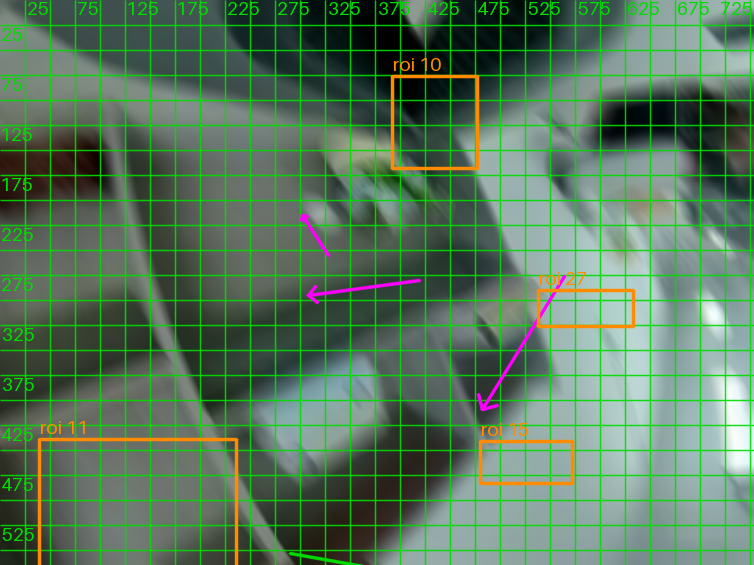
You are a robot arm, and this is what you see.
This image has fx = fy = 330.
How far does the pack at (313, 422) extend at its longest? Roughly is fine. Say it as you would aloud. fourteen centimetres
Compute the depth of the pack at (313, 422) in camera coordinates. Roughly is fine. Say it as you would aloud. thirty-four centimetres
